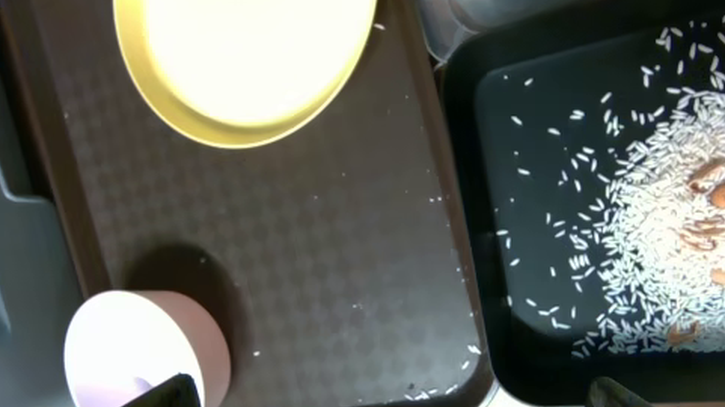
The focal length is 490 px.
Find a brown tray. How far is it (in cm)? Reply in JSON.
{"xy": [302, 229], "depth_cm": 31.9}
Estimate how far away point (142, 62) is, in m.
0.326
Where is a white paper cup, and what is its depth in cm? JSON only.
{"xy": [143, 338], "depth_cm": 36.0}
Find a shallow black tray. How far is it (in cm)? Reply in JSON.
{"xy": [582, 47], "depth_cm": 25.0}
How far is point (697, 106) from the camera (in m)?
0.237
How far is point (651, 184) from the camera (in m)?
0.248
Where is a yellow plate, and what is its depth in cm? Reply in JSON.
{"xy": [244, 39], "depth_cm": 31.1}
